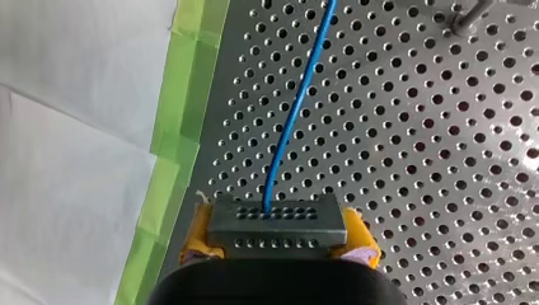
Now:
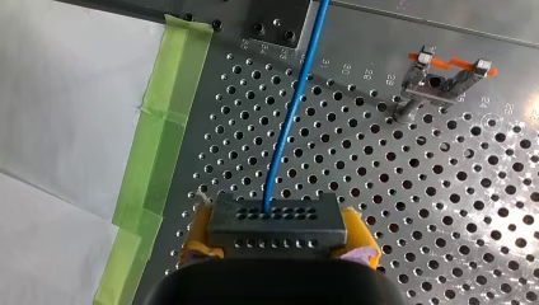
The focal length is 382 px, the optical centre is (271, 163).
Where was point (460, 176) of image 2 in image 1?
[525, 95]
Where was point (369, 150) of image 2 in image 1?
[422, 69]
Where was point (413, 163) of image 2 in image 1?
[471, 82]
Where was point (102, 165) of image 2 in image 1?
[135, 92]
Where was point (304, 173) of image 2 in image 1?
[347, 97]
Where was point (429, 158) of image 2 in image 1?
[489, 75]
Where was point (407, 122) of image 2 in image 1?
[467, 35]
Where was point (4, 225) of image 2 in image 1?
[45, 155]
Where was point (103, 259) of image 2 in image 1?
[143, 187]
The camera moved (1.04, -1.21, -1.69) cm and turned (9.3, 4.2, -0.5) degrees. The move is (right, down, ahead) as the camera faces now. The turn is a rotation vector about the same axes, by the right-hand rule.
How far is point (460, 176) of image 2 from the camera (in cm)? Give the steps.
In image 1: (525, 95)
Lens distortion: small
Corrected for the turn = (525, 95) rotated by (-9.3, -4.2, 0.5) degrees = (483, 161)
Parallax in x = 483 − 460 = 23 px
Pixels from centre = 483 − 271 = 212 px
Depth = (focal length × move right − pixels from centre × move ahead) ÷ parallax = (382 × 1.04 − 212 × (-1.69)) ÷ 23 = (397.28 − (-358.28)) ÷ 23 = 755.56 ÷ 23 = 32.9 cm
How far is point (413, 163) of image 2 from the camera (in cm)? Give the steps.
In image 1: (471, 82)
Lens distortion: small
Corrected for the turn = (471, 82) rotated by (-9.3, -4.2, 0.5) degrees = (433, 148)
Parallax in x = 433 − 413 = 20 px
Pixels from centre = 433 − 271 = 162 px
Depth = (focal length × move right − pixels from centre × move ahead) ÷ parallax = (382 × 1.04 − 162 × (-1.69)) ÷ 20 = (397.28 − (-273.78)) ÷ 20 = 671.06 ÷ 20 = 33.6 cm
